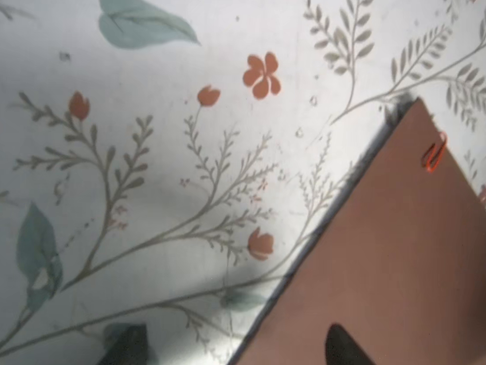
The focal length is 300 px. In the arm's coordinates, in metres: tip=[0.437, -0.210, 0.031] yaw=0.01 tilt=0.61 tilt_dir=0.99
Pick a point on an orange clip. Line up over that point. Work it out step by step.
Orange clip: at (432, 156)
Spot straight below the gripper: (217, 318)
Error right in the picture ≈ 0.111 m
Error up in the picture ≈ 0.058 m
Picture right, in the arm's axes = (cos(yaw), sin(yaw)) = (cos(0.01), sin(0.01)) = (1.000, 0.010)
Picture up, in the arm's axes = (-sin(yaw), cos(yaw)) = (-0.010, 1.000)
Move = error right * picture right + error up * picture up = 0.111 * (1.000, 0.010) + 0.058 * (-0.010, 1.000) = (0.110, 0.059) m
Target = tip + move = (0.437, -0.210) + (0.110, 0.059) = (0.547, -0.151) m
Length of the move = sqrt(0.110^2 + 0.059^2) = 0.125 m
Already lined up (within 0.02 m)? 0.125 >= 0.02, so no
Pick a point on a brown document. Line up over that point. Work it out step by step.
Brown document: at (411, 271)
Spot straight below the gripper: (217, 318)
Error right in the picture ≈ 0.098 m
Error up in the picture ≈ 0.006 m
Picture right, in the arm's axes = (cos(yaw), sin(yaw)) = (cos(0.01), sin(0.01)) = (1.000, 0.010)
Picture up, in the arm's axes = (-sin(yaw), cos(yaw)) = (-0.010, 1.000)
Move = error right * picture right + error up * picture up = 0.098 * (1.000, 0.010) + 0.006 * (-0.010, 1.000) = (0.098, 0.007) m
Target = tip + move = (0.437, -0.210) + (0.098, 0.007) = (0.535, -0.203) m
Length of the move = sqrt(0.098^2 + 0.007^2) = 0.098 m
Already lined up (within 0.02 m)? 0.098 >= 0.02, so no
